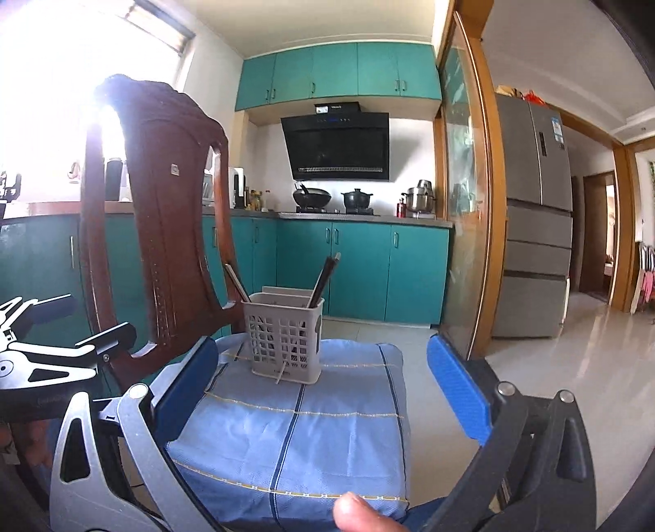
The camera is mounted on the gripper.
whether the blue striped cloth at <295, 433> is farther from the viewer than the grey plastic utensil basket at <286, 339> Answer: no
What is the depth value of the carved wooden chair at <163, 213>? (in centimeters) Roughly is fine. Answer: about 38 cm
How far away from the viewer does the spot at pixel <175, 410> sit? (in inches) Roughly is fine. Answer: about 3 in
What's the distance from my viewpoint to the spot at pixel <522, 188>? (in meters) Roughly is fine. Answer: about 1.26 m
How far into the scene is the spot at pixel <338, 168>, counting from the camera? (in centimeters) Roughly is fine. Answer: about 211 cm
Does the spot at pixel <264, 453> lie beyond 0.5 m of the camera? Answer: no
